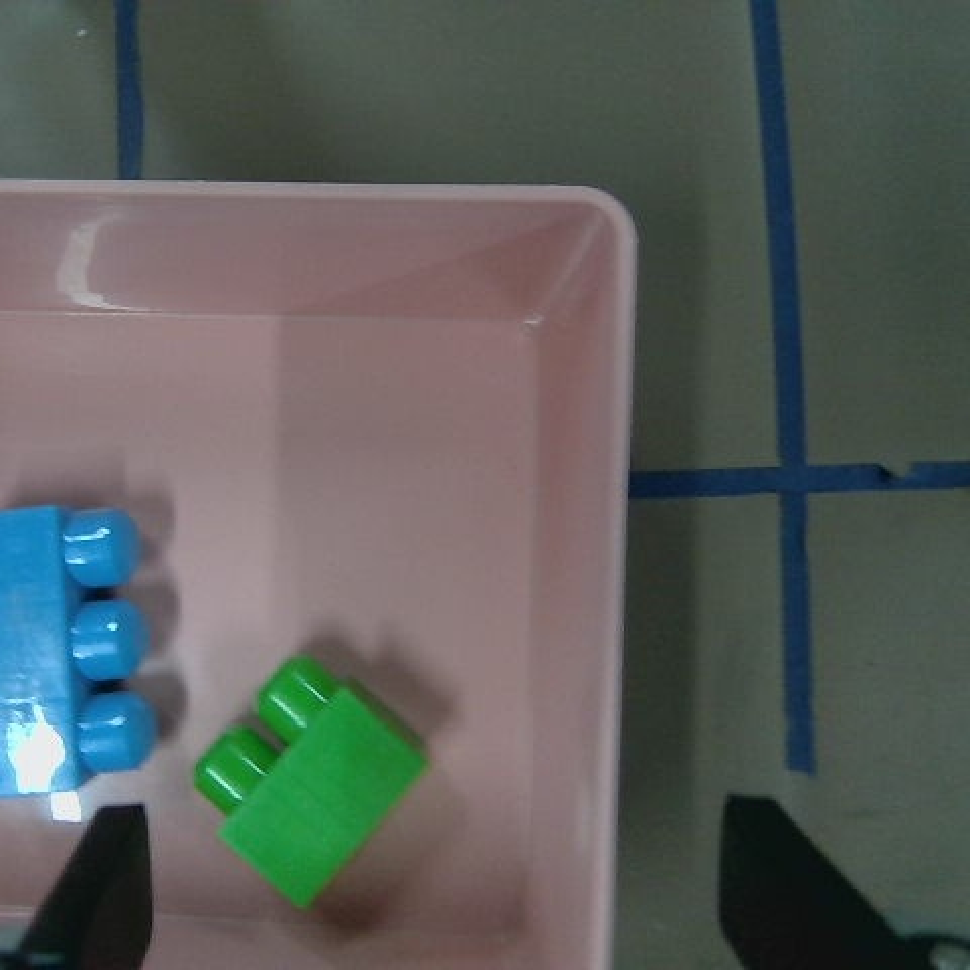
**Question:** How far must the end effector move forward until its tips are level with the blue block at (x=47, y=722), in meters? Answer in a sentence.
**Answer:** For the fingertips to be even with the blue block at (x=47, y=722), the arm must advance 0.144 m.

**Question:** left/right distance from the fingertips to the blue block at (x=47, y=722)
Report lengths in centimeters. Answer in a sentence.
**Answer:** The lateral move that lines the hand up with the blue block at (x=47, y=722) is 11.5 cm left.

